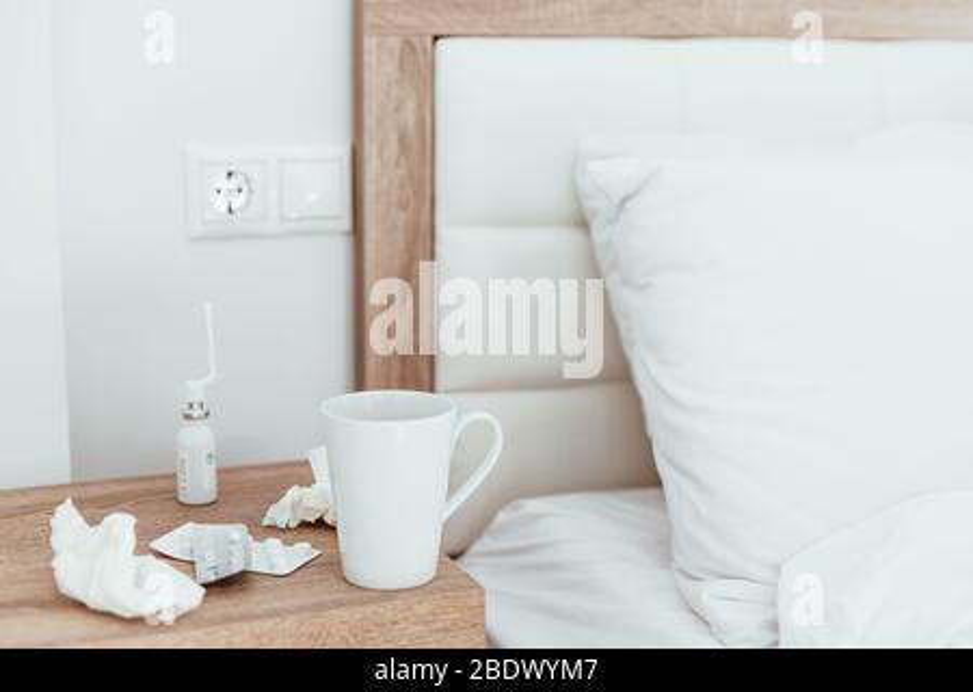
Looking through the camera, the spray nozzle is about 150 centimetres away.
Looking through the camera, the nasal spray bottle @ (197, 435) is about 149 centimetres away.
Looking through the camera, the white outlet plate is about 163 centimetres away.
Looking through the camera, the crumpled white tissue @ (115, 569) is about 129 centimetres away.
